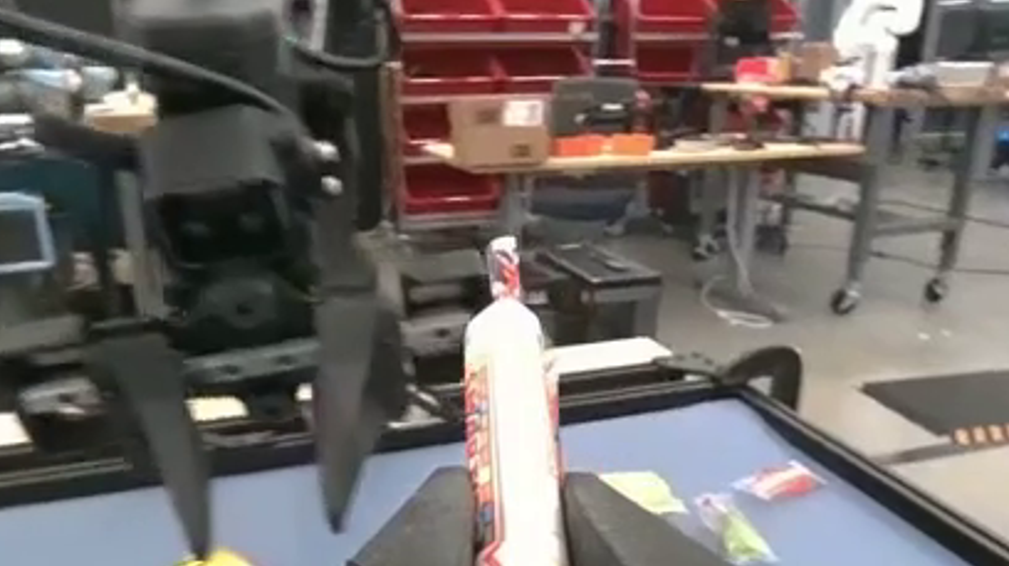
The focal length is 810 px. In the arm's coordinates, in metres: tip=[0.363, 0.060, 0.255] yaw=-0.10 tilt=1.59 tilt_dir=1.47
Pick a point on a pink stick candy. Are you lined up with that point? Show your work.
Pink stick candy: pixel (503, 502)
Going straight down, the gripper lands at: (524, 494)
Offset right in the image ≈ -0.003 m
Offset up in the image ≈ -0.009 m
Image right, in the arm's axes = (cos(yaw), sin(yaw)) = (cos(-0.10), sin(-0.10)) = (0.995, -0.100)
Image up, in the arm's axes = (-sin(yaw), cos(yaw)) = (0.100, 0.995)
Move = offset right * image right + offset up * image up = -0.003 * (0.995, -0.100) + (-0.009) * (0.100, 0.995) = (-0.004, -0.009) m
New position = tip + move = (0.363, 0.060) + (-0.004, -0.009) = (0.359, 0.051) m
Distance to move = sqrt((-0.004)^2 + (-0.009)^2) = 0.010 m
Lined up (within 0.02 m)? 0.010 < 0.02, so yes
